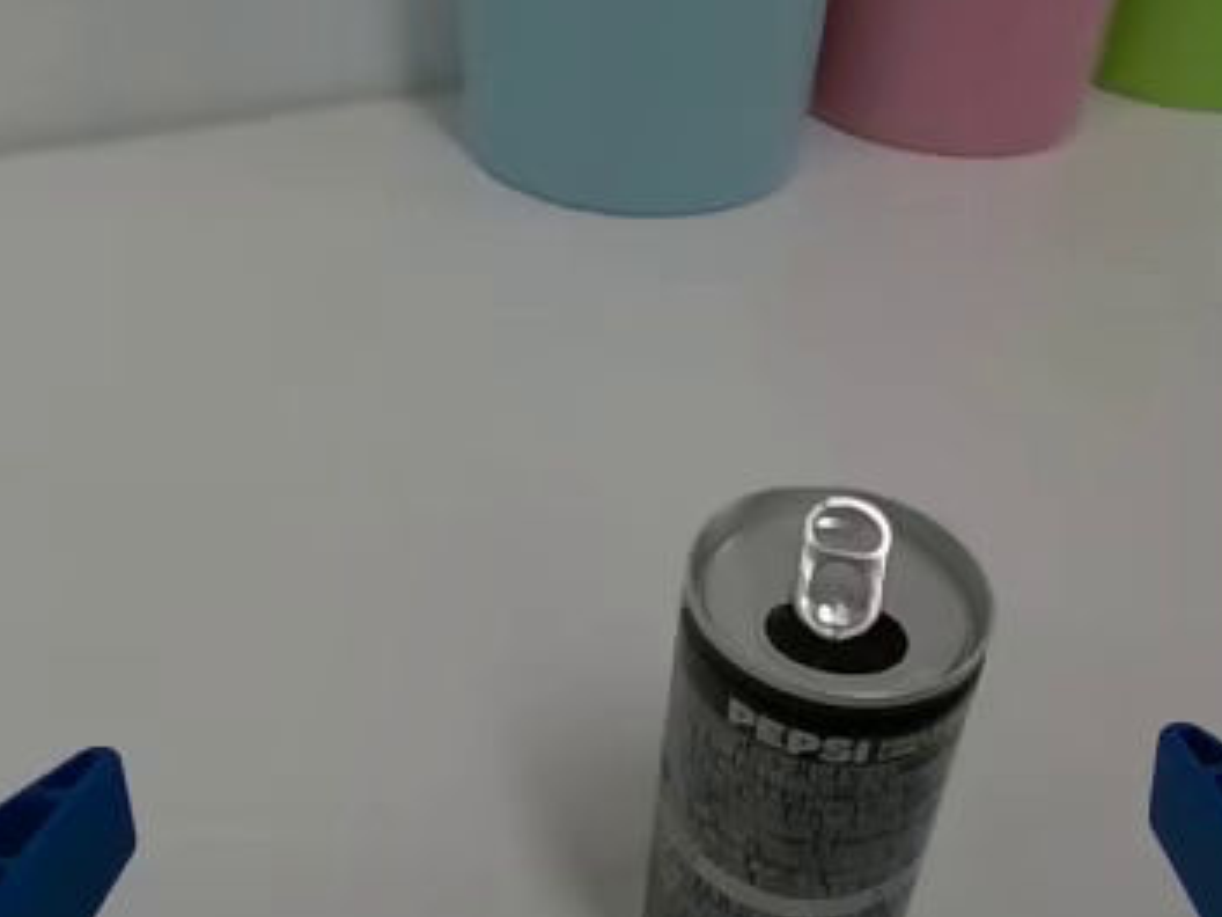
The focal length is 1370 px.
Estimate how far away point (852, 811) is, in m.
0.223
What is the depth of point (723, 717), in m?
0.223
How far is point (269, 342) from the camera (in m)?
0.466
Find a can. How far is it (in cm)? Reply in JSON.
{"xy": [821, 765], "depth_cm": 21.7}
